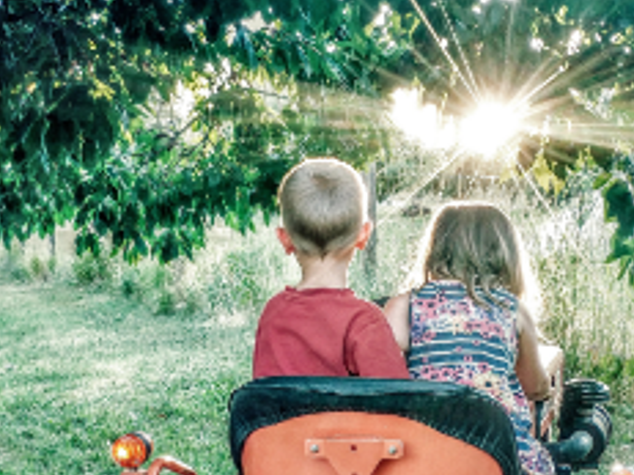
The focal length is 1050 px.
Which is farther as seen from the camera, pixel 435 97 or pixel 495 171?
pixel 495 171

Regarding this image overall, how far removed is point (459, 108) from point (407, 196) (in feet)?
16.9

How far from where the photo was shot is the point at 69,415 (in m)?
7.57

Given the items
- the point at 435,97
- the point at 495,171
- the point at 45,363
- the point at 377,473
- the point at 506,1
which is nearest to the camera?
the point at 377,473

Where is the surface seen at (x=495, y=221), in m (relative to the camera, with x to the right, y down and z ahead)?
(0.47, -0.04, 2.69)

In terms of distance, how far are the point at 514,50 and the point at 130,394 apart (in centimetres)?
547

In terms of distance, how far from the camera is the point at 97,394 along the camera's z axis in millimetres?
8396

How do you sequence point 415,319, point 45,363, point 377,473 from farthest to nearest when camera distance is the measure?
1. point 45,363
2. point 415,319
3. point 377,473

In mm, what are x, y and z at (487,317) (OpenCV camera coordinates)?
(428, 199, 2588)

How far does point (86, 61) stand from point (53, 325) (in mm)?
10150

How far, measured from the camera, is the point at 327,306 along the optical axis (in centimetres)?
232

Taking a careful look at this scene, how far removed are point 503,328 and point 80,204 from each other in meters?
4.13

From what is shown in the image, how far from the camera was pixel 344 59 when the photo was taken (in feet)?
16.7

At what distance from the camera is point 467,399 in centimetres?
191

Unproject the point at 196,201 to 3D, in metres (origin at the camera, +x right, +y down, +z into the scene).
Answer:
(-0.66, -0.20, 6.03)

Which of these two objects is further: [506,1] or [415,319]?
[506,1]

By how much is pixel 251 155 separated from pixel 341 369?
338 centimetres

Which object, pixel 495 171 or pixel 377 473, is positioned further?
pixel 495 171

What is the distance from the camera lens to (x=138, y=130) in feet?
18.8

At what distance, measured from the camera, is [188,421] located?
7.26 m

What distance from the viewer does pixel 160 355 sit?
33.6 feet

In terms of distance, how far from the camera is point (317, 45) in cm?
504

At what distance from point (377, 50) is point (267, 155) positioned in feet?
3.29
